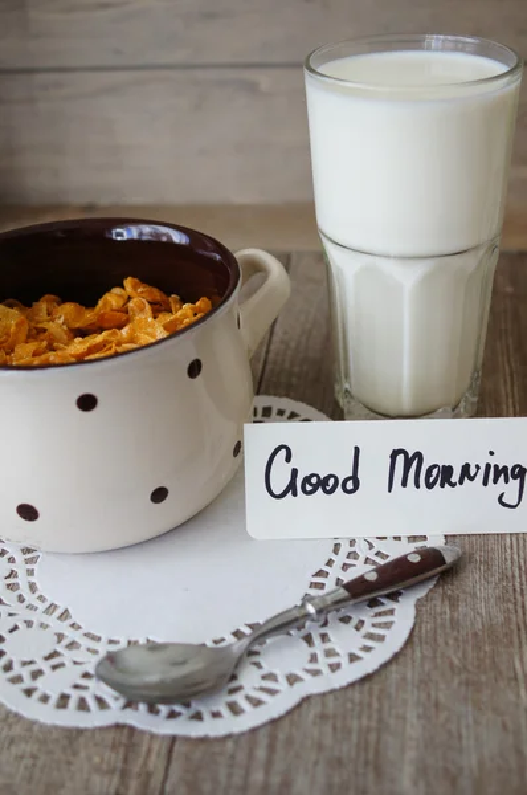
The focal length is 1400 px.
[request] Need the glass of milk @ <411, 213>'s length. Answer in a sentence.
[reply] That's around 14 centimeters.
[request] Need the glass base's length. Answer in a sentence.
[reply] That's around 6 centimeters.
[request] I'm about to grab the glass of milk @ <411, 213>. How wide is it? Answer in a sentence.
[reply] I'd estimate 7 centimeters.
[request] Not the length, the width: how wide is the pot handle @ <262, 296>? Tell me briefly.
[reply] Roughly 2 centimeters.
